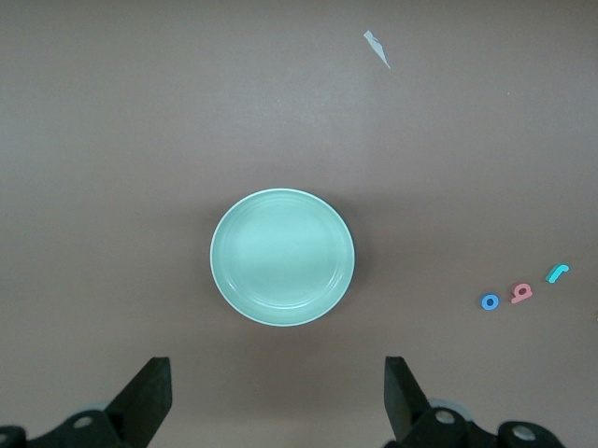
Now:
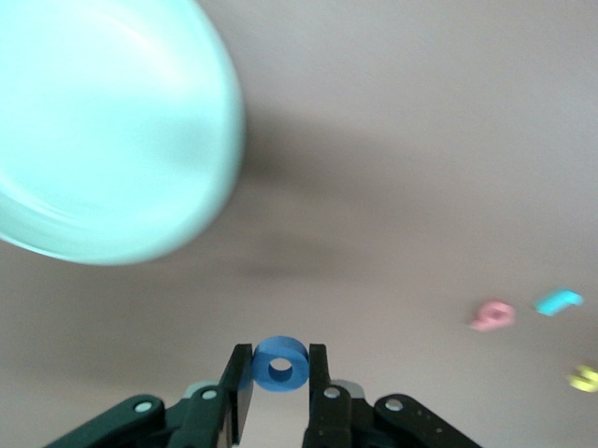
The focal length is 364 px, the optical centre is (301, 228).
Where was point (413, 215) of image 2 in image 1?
[447, 251]
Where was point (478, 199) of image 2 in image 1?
[478, 232]
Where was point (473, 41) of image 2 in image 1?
[441, 166]
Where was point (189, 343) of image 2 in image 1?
[350, 360]
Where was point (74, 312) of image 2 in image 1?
[288, 357]
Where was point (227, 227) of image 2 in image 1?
[354, 287]
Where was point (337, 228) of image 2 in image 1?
[410, 271]
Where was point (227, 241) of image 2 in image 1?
[356, 295]
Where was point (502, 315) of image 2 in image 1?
[525, 291]
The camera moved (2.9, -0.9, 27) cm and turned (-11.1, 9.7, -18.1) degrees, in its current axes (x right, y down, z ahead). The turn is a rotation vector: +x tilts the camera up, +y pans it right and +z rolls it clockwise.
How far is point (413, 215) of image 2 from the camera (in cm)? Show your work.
Match in image 1: (447, 251)
Lens distortion: small
Corrected for the turn = (447, 251) rotated by (11.1, -9.7, 18.1) degrees = (377, 215)
Parallax in x = 377 - 413 = -36 px
Pixels from centre = 377 - 301 = 76 px
Depth = (focal length * move right - pixels from centre * move ahead) / parallax = (364 * 2.9 - 76 * 27) / (-36) = (1055.6 - 2052) / (-36) = -996.4 / (-36) = 27.7 cm
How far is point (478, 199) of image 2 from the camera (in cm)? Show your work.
Match in image 1: (478, 232)
Lens distortion: small
Corrected for the turn = (478, 232) rotated by (11.1, -9.7, 18.1) degrees = (410, 206)
Parallax in x = 410 - 478 = -68 px
Pixels from centre = 410 - 301 = 109 px
Depth = (focal length * move right - pixels from centre * move ahead) / parallax = (364 * 2.9 - 109 * 27) / (-68) = (1055.6 - 2943) / (-68) = -1887.4 / (-68) = 27.8 cm
